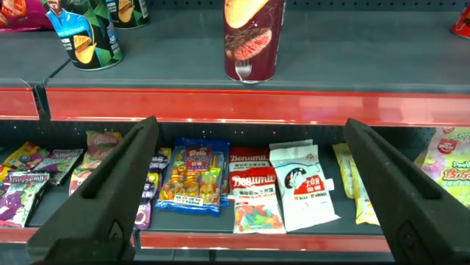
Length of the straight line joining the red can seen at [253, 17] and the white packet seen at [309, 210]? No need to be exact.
50 cm.
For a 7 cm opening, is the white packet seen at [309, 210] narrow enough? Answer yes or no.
No.
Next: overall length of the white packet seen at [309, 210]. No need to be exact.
21 cm.
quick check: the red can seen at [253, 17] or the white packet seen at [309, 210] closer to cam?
The red can.
